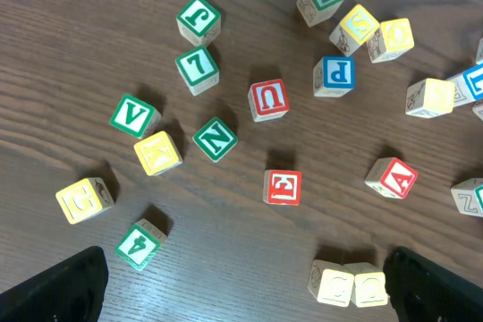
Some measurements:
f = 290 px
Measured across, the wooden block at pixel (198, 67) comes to 1.2 inches.
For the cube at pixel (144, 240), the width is 1.1 inches.
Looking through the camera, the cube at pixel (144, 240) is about 9.7 inches away.
